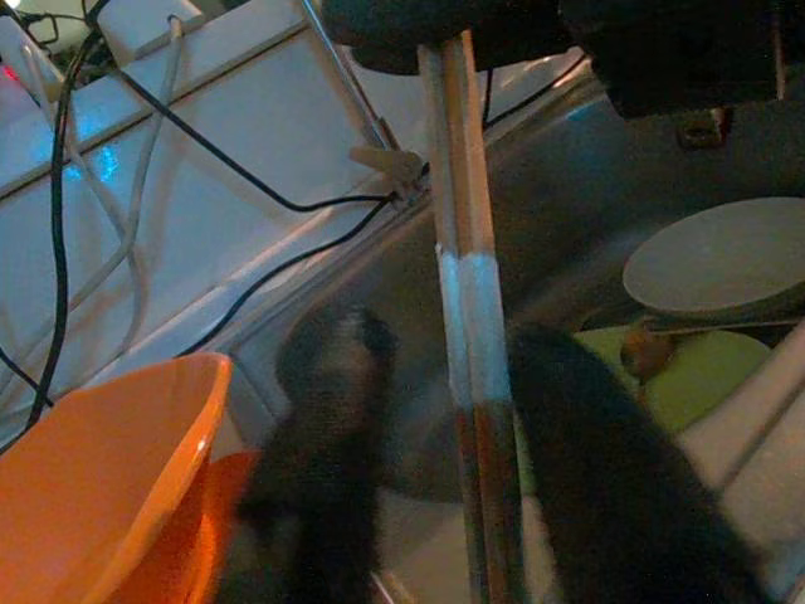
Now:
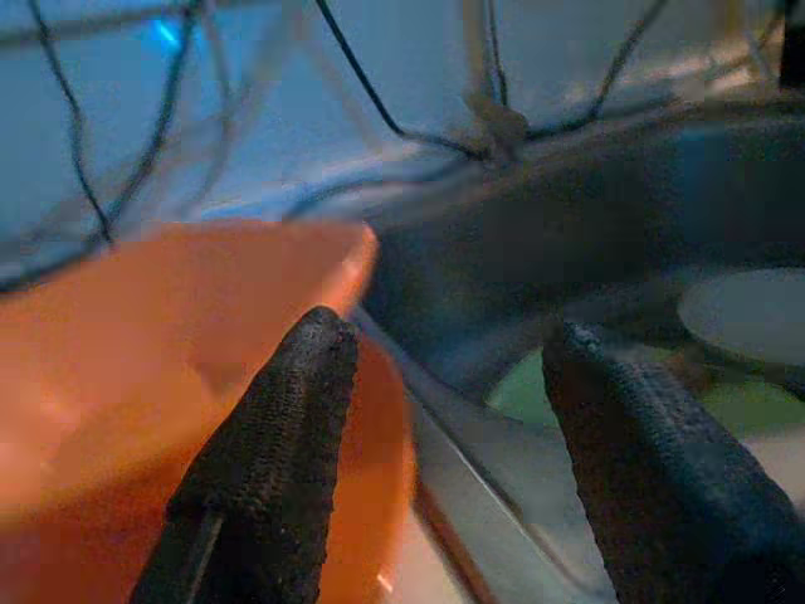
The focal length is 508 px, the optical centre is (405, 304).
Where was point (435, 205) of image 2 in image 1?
[358, 262]
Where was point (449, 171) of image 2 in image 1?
[366, 223]
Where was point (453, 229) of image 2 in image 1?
[383, 279]
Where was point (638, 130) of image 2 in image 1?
[529, 124]
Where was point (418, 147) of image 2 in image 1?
[330, 211]
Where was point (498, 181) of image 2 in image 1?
[412, 219]
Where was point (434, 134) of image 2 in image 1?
[338, 195]
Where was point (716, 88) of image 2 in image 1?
hidden
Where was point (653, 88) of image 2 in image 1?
[534, 79]
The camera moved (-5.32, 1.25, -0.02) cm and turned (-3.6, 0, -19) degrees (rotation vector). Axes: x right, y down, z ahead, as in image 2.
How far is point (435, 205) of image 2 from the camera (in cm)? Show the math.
Same point in image 1: (358, 262)
Lens distortion: small
Corrected for the turn = (358, 262) rotated by (3.6, 0, 19) degrees = (379, 217)
Disparity in x = 379 - 435 = -56 px
Pixels from centre = 379 - 405 = -26 px
Depth = (focal length * move right - pixels from centre * move ahead) / disparity = (508 * (-5.32) - (-26) * (-0.02)) / (-56) = (-2702.56 - 0.52) / (-56) = -2703.08 / (-56) = 48.3 cm
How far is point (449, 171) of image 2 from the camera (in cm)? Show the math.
Same point in image 1: (366, 223)
Lens distortion: small
Corrected for the turn = (366, 223) rotated by (3.6, 0, 19) degrees = (400, 182)
Disparity in x = 400 - 449 = -49 px
Pixels from centre = 400 - 405 = -5 px
Depth = (focal length * move right - pixels from centre * move ahead) / disparity = (508 * (-5.32) - (-5) * (-0.02)) / (-49) = (-2702.56 - 0.1) / (-49) = -2702.66 / (-49) = 55.2 cm
